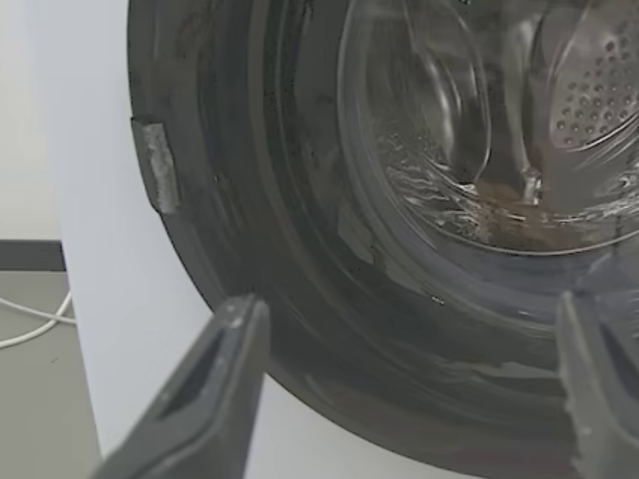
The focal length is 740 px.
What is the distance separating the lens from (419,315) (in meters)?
0.46

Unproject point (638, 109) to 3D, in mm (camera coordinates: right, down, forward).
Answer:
(198, -83, 441)

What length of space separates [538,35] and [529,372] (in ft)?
0.69

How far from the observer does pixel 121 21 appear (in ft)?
1.27

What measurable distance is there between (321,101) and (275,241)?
0.267ft

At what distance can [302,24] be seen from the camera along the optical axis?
37.7 cm

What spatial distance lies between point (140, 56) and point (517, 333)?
0.907 ft

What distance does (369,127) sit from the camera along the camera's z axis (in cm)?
42.8

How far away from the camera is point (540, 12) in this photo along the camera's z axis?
0.41m

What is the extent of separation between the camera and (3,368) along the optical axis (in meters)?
1.01

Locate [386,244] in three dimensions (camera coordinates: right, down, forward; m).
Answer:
(0.041, 0.003, 0.453)

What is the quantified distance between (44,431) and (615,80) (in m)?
0.76

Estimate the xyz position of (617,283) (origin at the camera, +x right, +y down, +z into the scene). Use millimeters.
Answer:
(199, 29, 474)

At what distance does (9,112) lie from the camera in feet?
3.58

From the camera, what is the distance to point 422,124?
0.45m

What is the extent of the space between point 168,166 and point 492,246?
0.22 metres

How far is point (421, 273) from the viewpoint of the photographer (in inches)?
18.28

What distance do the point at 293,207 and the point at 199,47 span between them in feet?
0.32
